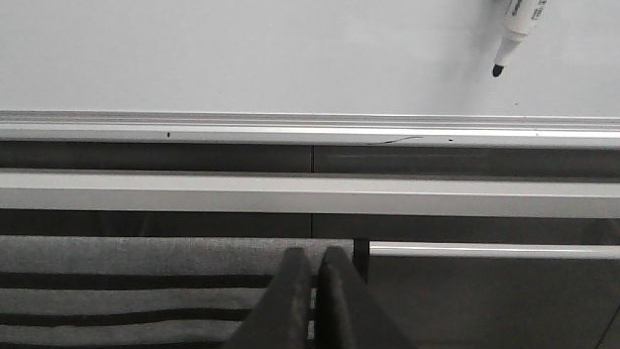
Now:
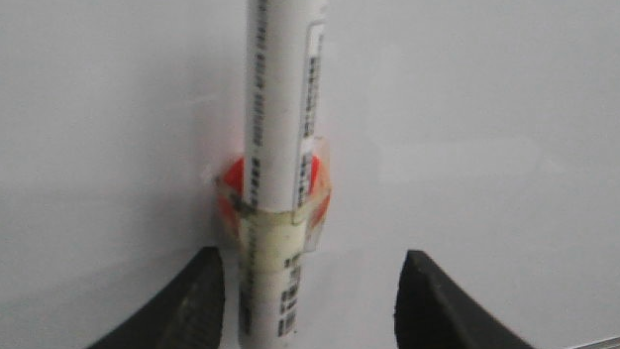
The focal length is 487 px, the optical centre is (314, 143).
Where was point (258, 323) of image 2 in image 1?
[522, 7]
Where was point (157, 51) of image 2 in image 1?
out of view
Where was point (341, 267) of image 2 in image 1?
[562, 8]
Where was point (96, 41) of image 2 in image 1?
out of view
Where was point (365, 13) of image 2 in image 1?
out of view
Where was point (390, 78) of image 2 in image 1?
out of view
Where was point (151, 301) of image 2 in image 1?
on the gripper
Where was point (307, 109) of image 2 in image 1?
out of view
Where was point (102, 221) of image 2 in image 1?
out of view
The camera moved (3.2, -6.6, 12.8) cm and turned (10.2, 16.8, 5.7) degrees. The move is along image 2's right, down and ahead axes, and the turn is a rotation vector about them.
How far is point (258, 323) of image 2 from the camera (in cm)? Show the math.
In image 1: (522, 7)
Lens distortion: small
Without the rotation = (522, 7) rotated by (-10.2, -16.8, -5.7) degrees = (355, 93)
Parallax in y = 93 - 323 = -230 px
Pixels from centre = 93 - 143 = -50 px
Depth = (focal length * move down - pixels from centre * move ahead) / parallax = (487 * (-6.6) - (-50) * 12.8) / (-230) = (-3214.2 - (-640)) / (-230) = -2574.2 / (-230) = 11.2 cm
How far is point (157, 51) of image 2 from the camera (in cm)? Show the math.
In image 1: out of view, so can't triangulate
Depth ≈ 10.8 cm
